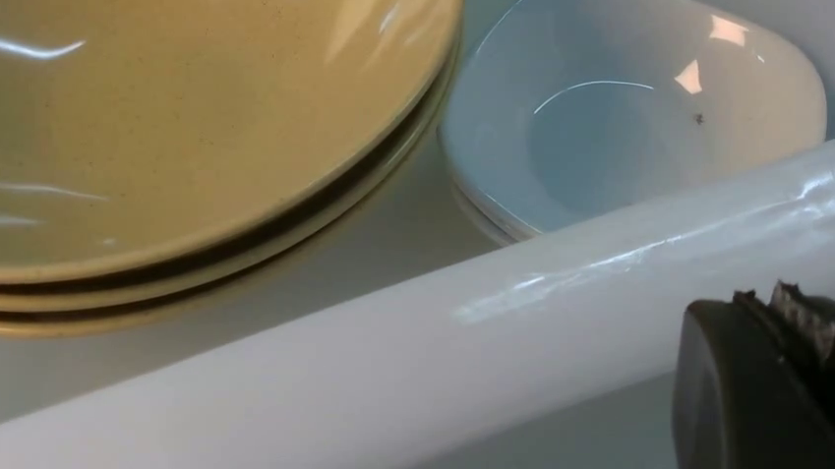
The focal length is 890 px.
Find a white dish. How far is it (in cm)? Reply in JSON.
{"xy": [626, 102], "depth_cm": 33.2}
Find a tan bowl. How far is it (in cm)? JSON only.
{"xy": [83, 22], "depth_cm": 33.5}
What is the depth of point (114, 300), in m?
0.21
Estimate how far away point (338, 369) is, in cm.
15.4
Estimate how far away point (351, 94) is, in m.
0.29
